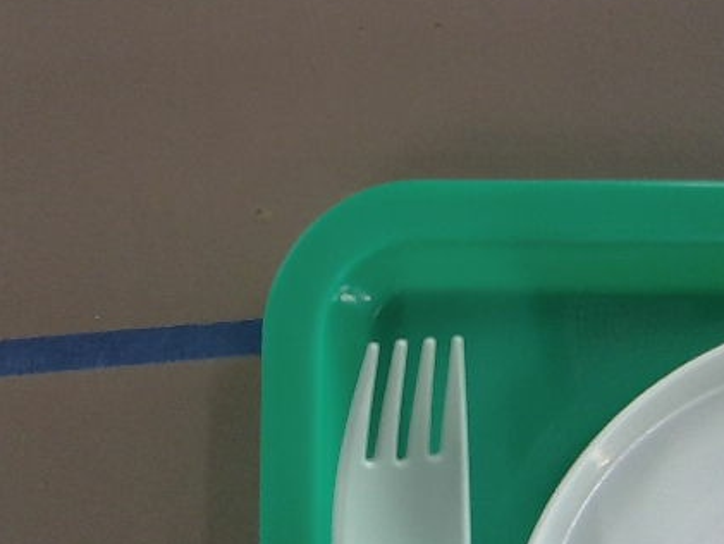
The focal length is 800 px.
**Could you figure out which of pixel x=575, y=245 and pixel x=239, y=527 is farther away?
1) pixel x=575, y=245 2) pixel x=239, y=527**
2

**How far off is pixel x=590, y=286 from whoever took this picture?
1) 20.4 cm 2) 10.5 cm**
1

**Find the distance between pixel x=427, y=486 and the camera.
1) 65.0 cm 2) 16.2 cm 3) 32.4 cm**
2

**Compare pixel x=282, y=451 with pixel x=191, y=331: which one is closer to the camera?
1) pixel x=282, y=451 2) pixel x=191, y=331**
1

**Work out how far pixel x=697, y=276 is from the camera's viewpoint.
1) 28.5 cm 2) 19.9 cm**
2

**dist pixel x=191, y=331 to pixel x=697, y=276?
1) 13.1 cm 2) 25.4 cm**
1

